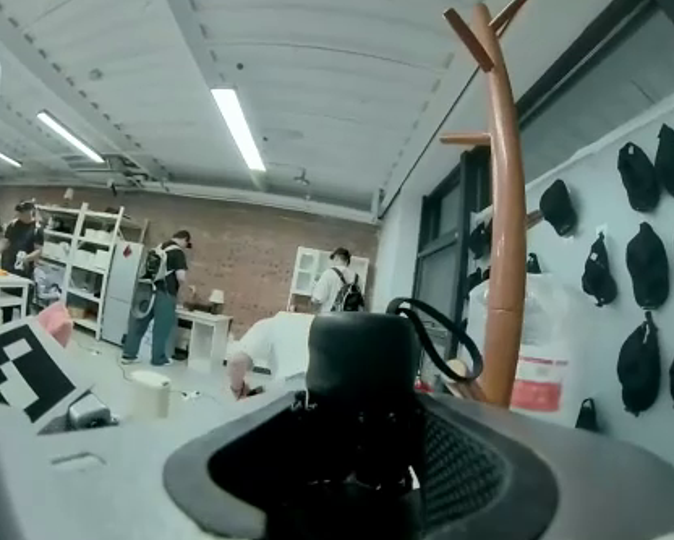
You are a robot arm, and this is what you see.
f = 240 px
**Question:** How far would I have to move to get from the spot at column 412, row 219 to the rack at column 503, row 232 in a straight line in centimeters? Leave out the unit.
**Answer:** 264

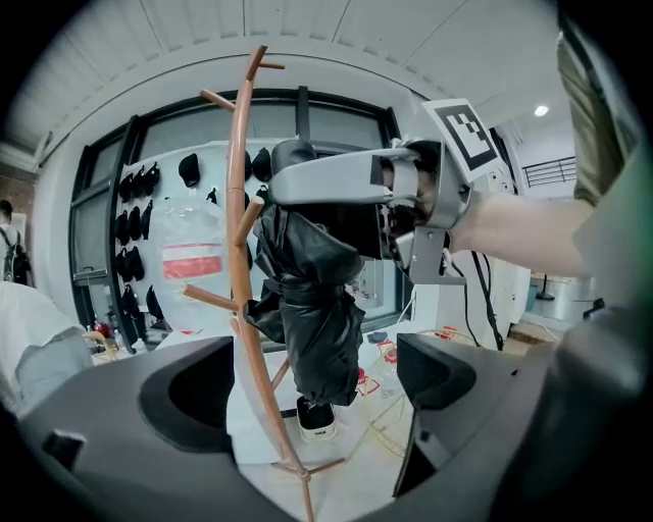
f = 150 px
**Question:** How far would I have to move to get from the spot at column 302, row 203 to the pole at column 240, row 266 in a straight line in centimeters? Leave out the unit.
**Answer:** 18

